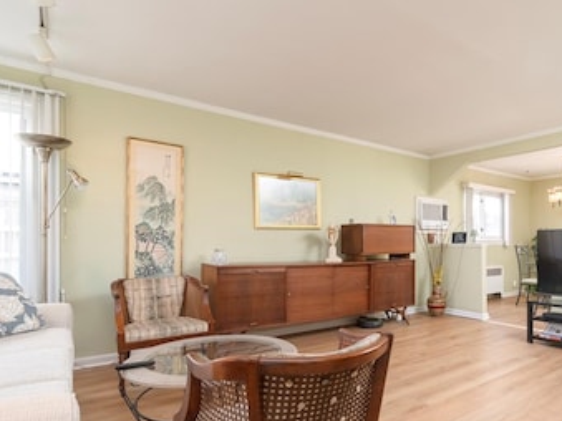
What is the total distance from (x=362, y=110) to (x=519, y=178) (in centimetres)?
489

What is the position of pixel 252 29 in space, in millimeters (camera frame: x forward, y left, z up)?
(2904, 122, 1184)

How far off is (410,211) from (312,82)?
294cm

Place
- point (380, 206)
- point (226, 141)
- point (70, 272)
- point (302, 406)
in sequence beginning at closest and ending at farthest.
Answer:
1. point (302, 406)
2. point (70, 272)
3. point (226, 141)
4. point (380, 206)

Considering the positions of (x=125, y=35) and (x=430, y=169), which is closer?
(x=125, y=35)

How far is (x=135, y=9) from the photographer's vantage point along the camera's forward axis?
9.39 feet

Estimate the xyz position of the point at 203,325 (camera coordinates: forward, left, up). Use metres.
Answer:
(3.37, 0.59, -0.98)

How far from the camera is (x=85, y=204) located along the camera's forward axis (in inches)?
155

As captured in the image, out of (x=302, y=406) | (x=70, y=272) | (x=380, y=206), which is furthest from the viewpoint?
(x=380, y=206)

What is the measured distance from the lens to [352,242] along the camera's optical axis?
4.91 meters

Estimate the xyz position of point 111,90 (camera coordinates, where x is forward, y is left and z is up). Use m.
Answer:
(4.15, 1.41, 1.03)

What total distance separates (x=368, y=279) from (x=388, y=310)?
0.70 meters

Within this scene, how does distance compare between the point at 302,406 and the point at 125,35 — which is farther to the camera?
the point at 125,35

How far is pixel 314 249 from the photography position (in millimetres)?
5010

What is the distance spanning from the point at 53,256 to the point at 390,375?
2.96m

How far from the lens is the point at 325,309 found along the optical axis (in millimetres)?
4410

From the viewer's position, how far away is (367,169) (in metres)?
5.45

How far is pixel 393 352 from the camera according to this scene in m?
3.66

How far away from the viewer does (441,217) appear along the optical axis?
6.03m

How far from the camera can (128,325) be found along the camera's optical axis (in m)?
3.35

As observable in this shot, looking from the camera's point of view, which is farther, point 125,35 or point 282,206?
point 282,206

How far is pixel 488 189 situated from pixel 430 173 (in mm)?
1526

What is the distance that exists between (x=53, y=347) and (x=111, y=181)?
1.82 m
